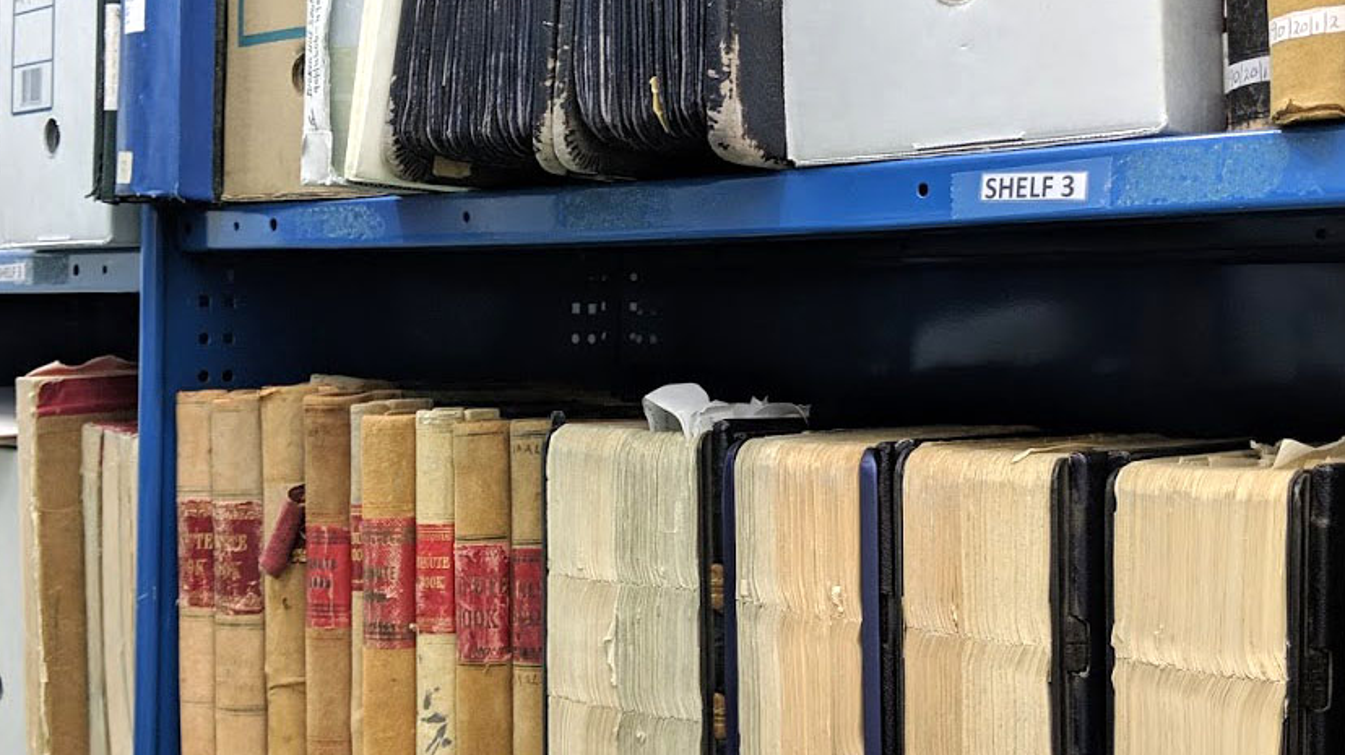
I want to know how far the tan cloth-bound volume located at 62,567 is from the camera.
202 cm or so.

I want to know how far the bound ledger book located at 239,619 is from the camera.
186 cm or so.

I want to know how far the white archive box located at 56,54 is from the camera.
199 cm or so.

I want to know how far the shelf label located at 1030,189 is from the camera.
138 cm or so.

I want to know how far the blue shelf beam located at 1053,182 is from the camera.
137 cm or so.

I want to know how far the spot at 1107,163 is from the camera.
135 cm or so.

